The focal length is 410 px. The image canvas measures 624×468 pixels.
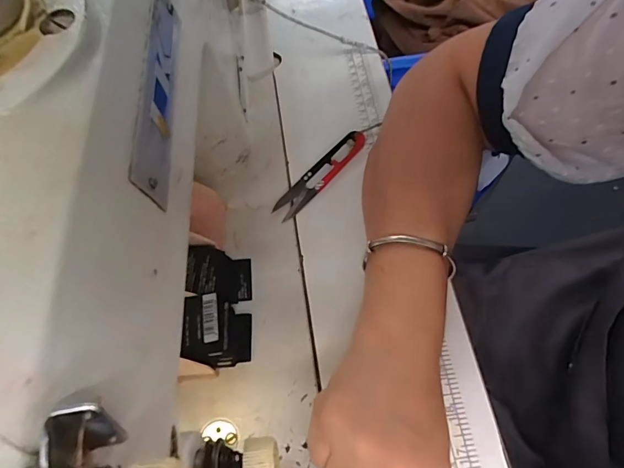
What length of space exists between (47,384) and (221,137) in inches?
10.32

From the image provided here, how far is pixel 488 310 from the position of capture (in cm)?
46.9

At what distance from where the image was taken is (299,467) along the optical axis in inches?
10.59

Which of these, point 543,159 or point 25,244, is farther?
point 543,159

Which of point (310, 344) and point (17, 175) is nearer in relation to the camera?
point (17, 175)

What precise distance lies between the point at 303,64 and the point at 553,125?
0.253 m

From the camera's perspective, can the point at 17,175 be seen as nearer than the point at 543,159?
Yes

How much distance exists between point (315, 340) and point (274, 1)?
0.467 meters

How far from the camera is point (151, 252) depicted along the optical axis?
5.57 inches

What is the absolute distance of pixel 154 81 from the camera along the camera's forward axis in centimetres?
16.2

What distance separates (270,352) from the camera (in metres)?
0.302

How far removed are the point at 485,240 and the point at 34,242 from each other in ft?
1.916

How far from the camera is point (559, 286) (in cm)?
46.3

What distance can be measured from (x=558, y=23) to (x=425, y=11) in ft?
1.219

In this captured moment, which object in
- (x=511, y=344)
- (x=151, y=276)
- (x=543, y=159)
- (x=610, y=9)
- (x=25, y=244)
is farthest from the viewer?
(x=511, y=344)

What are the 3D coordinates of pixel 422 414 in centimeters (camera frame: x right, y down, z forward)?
(5.9, 9.7, 22.1)

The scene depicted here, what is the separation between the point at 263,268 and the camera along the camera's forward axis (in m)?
0.333

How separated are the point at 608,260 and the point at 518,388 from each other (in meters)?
0.178

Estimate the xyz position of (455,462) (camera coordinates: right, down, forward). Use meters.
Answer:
(0.092, 0.147, 0.265)

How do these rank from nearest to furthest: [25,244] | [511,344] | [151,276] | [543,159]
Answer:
[25,244] < [151,276] < [543,159] < [511,344]

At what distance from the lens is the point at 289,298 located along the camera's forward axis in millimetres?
321

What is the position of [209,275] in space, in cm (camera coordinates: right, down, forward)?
(-7.4, 3.0, 29.9)

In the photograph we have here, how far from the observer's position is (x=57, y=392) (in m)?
0.094
